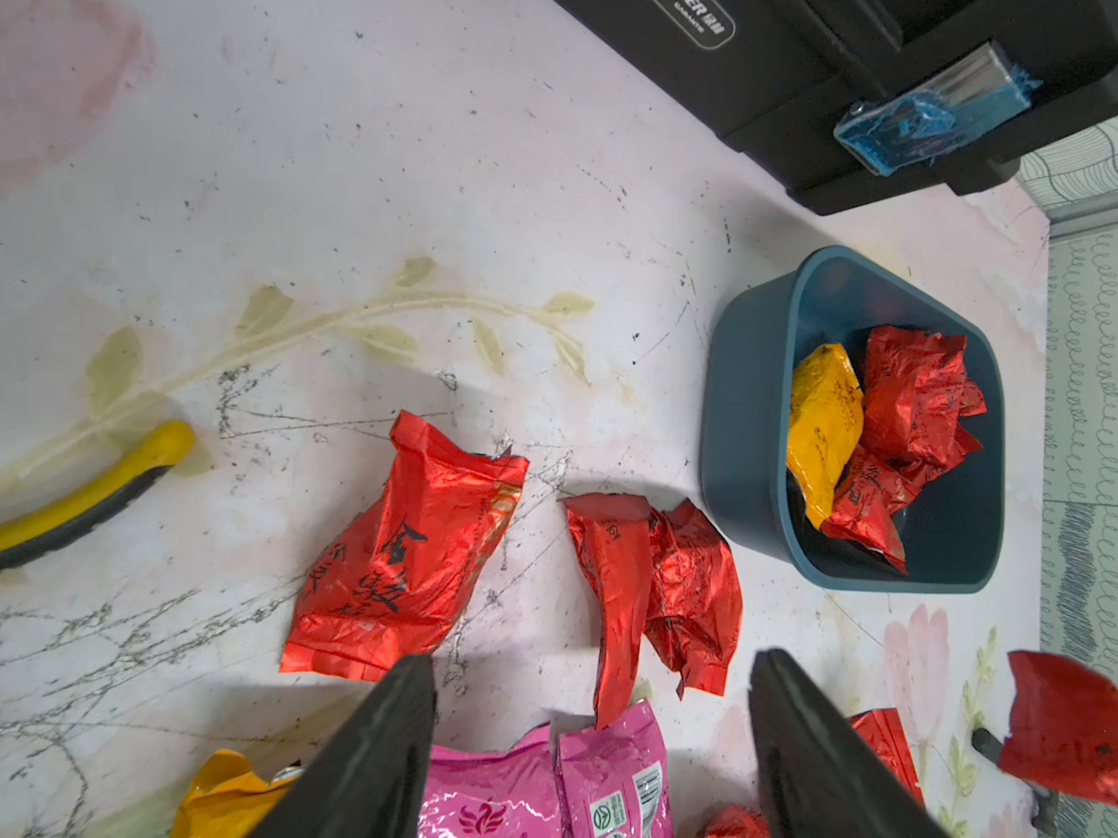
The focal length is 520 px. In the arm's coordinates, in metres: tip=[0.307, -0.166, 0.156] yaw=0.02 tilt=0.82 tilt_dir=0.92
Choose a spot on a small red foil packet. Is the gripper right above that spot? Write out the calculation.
Small red foil packet: at (387, 590)
Spot straight below the gripper: (428, 581)
Offset right in the image ≈ -0.013 m
Offset up in the image ≈ -0.002 m
Image right, in the arm's axes = (cos(yaw), sin(yaw)) = (cos(0.02), sin(0.02)) = (1.000, 0.020)
Image up, in the arm's axes = (-sin(yaw), cos(yaw)) = (-0.020, 1.000)
Move = offset right × image right + offset up × image up = -0.013 × (1.000, 0.020) + (-0.002) × (-0.020, 1.000) = (-0.013, -0.002) m
Goal = tip + move = (0.307, -0.166) + (-0.013, -0.002) = (0.294, -0.168) m
Length of the move = √((-0.013)² + (-0.002)²) = 0.013 m
Lined up (within 0.02 m)? 0.013 < 0.02, so yes
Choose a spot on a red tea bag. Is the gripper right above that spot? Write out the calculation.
Red tea bag: at (693, 622)
Spot straight below the gripper: (428, 581)
Offset right in the image ≈ 0.130 m
Offset up in the image ≈ -0.034 m
Image right, in the arm's axes = (cos(yaw), sin(yaw)) = (cos(0.02), sin(0.02)) = (1.000, 0.020)
Image up, in the arm's axes = (-sin(yaw), cos(yaw)) = (-0.020, 1.000)
Move = offset right × image right + offset up × image up = 0.130 × (1.000, 0.020) + (-0.034) × (-0.020, 1.000) = (0.131, -0.031) m
Goal = tip + move = (0.307, -0.166) + (0.131, -0.031) = (0.438, -0.197) m
Length of the move = √(0.131² + (-0.031)²) = 0.135 m
Lined up (within 0.02 m)? 0.135 ≥ 0.02, so no
